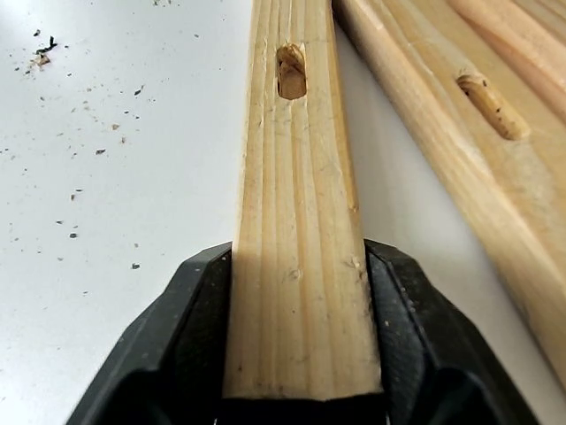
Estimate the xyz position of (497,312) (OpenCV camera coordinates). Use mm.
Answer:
(64, 26, 84)

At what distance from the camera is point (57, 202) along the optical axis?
10.2 centimetres

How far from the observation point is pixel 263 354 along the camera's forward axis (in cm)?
6.6

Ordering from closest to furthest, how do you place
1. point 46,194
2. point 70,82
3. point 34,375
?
1. point 34,375
2. point 46,194
3. point 70,82

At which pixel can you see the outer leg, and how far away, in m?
(296, 178), 0.088 m

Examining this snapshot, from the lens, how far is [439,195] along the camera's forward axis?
0.333ft

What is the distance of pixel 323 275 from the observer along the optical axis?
7.3 centimetres

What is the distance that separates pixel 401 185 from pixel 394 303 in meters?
0.06

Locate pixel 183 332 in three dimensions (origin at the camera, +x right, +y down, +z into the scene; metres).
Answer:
(-0.022, 0.021, 0.055)

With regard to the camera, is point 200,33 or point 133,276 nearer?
point 133,276

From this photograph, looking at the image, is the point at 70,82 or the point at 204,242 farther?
the point at 70,82

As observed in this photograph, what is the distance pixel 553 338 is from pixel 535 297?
12 mm

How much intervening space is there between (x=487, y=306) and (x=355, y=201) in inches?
2.12

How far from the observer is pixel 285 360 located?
6.5 cm

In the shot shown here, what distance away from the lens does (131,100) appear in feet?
0.40

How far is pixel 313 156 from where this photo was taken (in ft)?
0.30

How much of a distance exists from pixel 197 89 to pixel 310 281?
4.14 inches

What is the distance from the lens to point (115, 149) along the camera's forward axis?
0.11 metres
